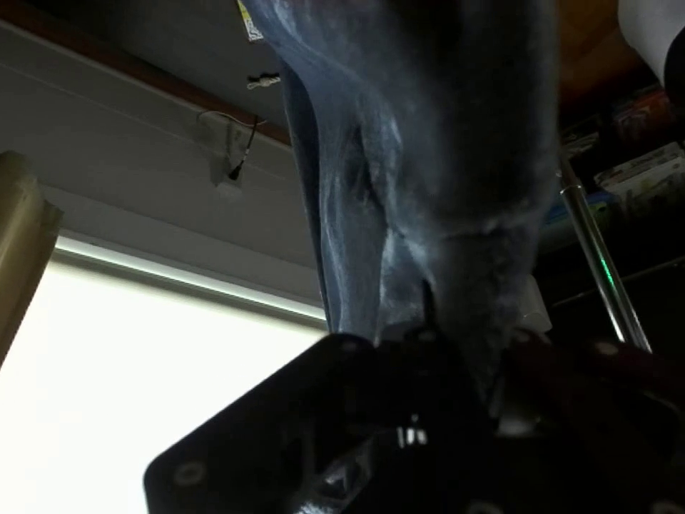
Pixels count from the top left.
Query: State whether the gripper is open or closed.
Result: Closed, pinching grey-blue fabric
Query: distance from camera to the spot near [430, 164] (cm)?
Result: 11.9 centimeters.
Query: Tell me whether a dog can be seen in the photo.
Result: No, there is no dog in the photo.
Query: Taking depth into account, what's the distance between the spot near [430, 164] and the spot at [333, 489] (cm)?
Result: 7.5 centimeters.
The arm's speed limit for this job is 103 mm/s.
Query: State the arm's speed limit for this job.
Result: 103 mm/s
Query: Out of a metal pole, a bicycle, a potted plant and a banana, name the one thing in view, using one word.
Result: Pole
